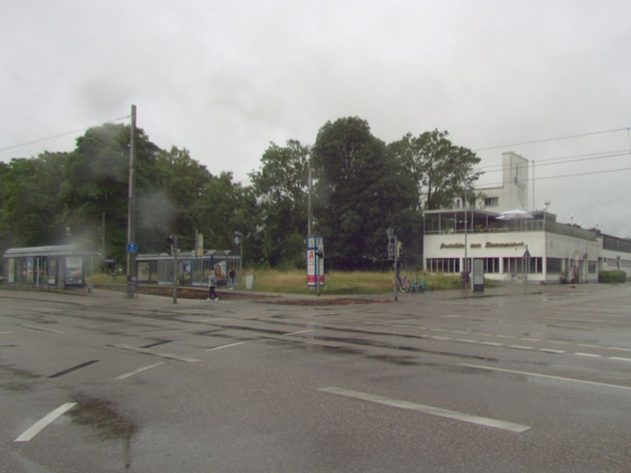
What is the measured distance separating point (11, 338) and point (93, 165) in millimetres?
62196

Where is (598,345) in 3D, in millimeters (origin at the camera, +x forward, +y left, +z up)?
(12391, -6154, -2305)

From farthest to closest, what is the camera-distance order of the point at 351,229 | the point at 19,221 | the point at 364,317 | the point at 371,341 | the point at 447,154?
the point at 19,221 → the point at 447,154 → the point at 351,229 → the point at 364,317 → the point at 371,341

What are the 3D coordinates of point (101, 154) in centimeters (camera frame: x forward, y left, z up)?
(7152, 2467, 914)

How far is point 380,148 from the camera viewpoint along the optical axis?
209 ft

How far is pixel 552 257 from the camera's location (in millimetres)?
55239

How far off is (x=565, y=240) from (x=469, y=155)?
18.3 m

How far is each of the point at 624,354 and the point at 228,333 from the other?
9.04 m

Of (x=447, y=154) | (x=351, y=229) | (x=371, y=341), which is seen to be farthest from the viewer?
(x=447, y=154)

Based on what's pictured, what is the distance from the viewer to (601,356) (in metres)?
11.0

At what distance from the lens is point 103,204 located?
74673 mm

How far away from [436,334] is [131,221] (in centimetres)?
6516

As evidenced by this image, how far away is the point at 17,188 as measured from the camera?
80.1m

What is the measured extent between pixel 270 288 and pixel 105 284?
2573 centimetres

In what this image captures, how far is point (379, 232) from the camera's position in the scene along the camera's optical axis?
6172cm

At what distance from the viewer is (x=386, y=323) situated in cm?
1840

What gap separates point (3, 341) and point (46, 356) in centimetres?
309

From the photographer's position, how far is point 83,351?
11.4 m

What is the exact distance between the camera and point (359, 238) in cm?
6359

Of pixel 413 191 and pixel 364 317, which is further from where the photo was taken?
pixel 413 191

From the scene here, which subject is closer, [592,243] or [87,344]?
[87,344]

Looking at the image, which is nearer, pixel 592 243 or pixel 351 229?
pixel 351 229

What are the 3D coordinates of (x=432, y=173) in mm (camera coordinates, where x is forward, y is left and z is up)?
(73905, -14787, 7737)
